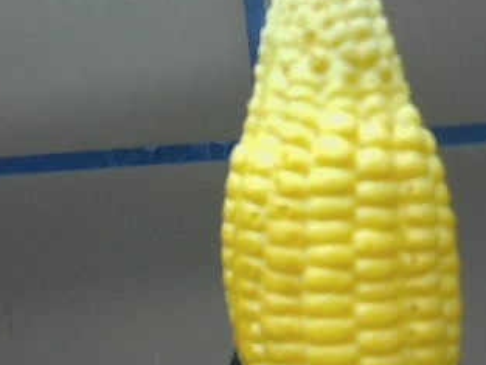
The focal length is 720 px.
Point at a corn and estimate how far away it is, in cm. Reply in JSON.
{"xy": [340, 263], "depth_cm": 11.2}
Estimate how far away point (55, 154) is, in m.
0.360
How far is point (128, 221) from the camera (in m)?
0.361
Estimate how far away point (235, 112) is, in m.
0.344
